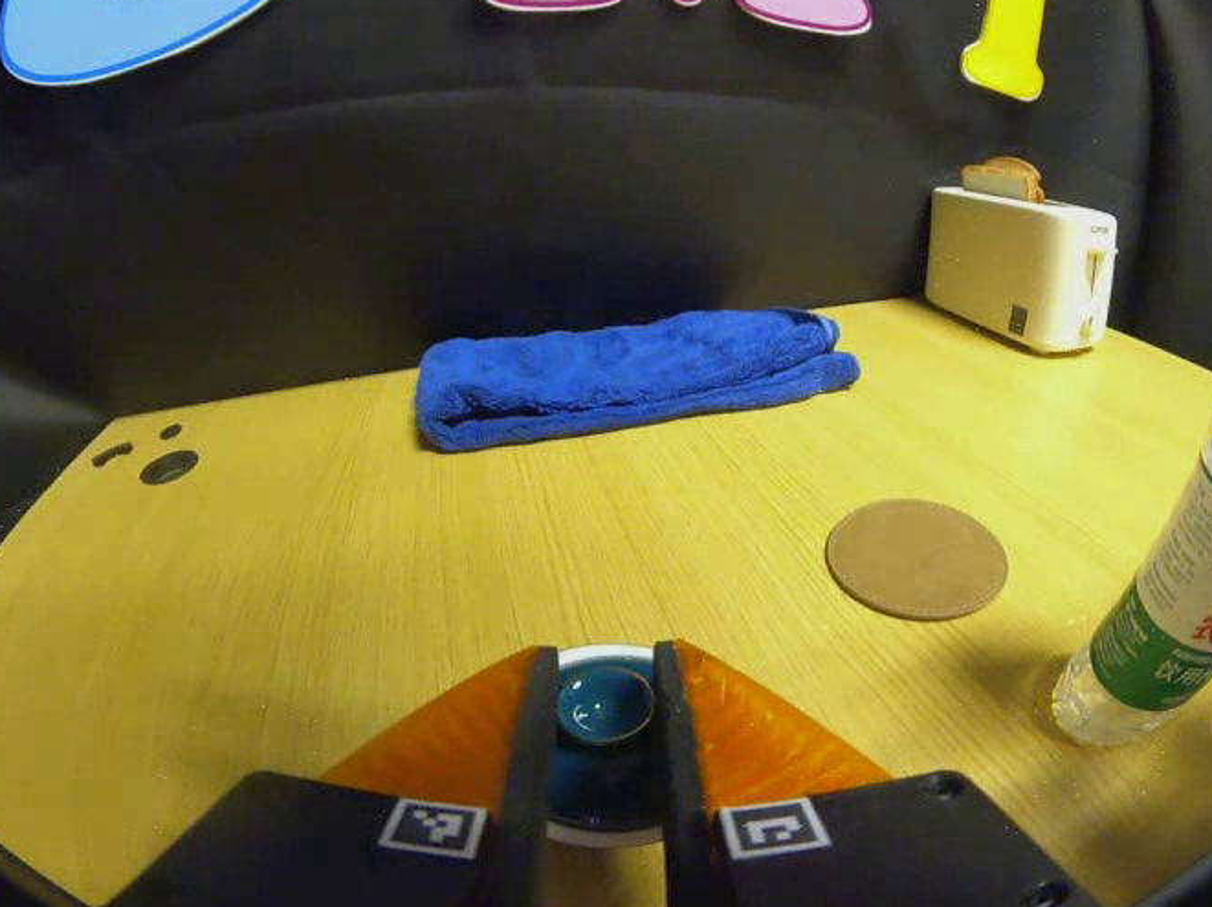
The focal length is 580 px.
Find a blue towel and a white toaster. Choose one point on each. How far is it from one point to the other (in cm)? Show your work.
Blue towel: pixel (556, 385), depth: about 44.3 cm
White toaster: pixel (1020, 251), depth: about 41.8 cm
Difference in the image plane: about 44.5 cm
Depth difference = 44.3 - 41.8 = 2.5 cm
Straight-line distance = sqrt(difference in the image plane^2 + depth difference^2) = sqrt(44.5^2 + 2.5^2) = 44.6 cm
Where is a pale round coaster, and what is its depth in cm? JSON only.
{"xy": [914, 554], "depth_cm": 24.1}
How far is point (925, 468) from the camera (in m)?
0.310
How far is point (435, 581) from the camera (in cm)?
26.8
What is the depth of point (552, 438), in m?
0.399
